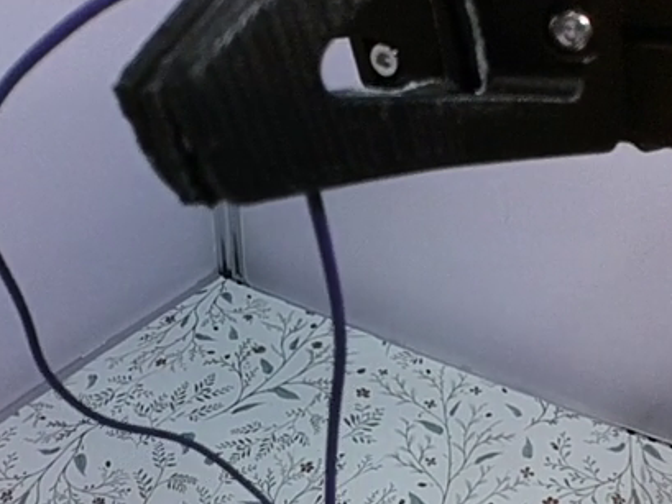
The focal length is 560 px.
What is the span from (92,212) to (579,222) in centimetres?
57.8

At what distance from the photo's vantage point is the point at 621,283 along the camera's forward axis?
577mm

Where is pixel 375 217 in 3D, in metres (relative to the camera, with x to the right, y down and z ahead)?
(0.051, -0.045, 0.724)

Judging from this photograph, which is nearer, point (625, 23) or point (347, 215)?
point (625, 23)

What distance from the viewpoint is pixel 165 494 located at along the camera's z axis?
1.620 feet

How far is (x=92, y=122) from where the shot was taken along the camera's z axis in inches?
24.42

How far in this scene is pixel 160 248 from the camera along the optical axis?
2.544ft

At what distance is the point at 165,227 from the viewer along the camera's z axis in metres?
0.77

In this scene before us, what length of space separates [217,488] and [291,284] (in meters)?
0.40

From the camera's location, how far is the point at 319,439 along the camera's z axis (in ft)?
1.87

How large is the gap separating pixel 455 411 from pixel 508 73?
0.57m

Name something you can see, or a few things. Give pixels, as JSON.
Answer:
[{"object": "hanging cable", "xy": [337, 393]}]

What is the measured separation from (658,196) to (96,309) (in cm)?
69.4

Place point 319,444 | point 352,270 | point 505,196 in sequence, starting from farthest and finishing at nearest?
point 352,270
point 505,196
point 319,444

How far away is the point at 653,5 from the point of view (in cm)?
7.7

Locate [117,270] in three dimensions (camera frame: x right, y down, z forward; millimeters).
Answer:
(-294, 22, 716)

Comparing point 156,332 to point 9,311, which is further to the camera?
point 156,332

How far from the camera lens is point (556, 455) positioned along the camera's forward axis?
21.47 inches
